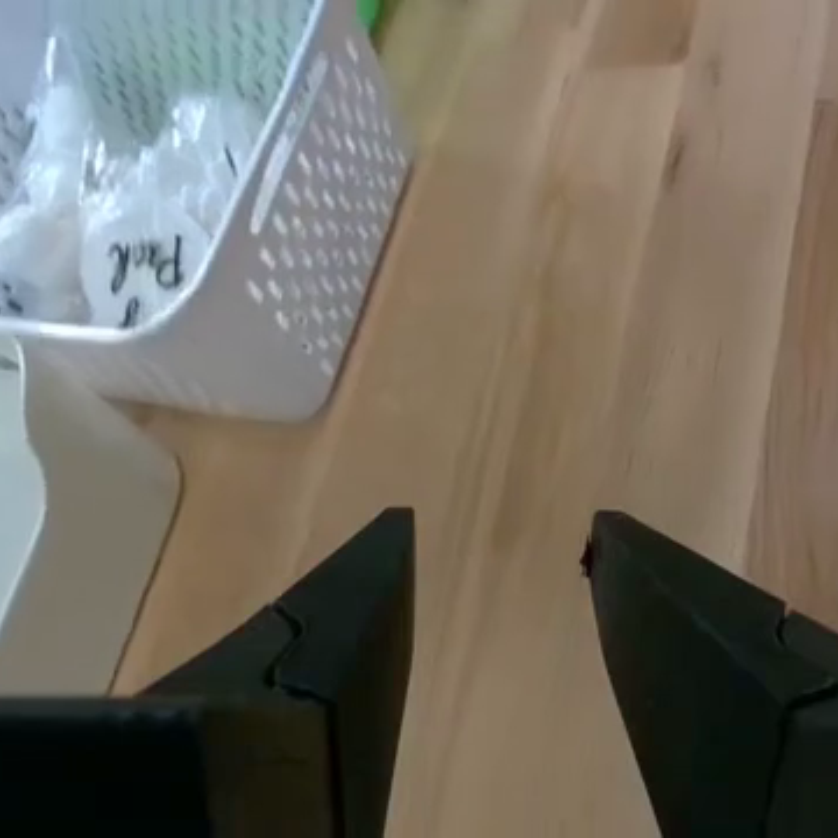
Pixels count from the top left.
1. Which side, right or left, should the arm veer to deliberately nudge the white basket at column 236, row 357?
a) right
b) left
b) left
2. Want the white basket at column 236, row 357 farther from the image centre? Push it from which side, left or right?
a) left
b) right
b) right
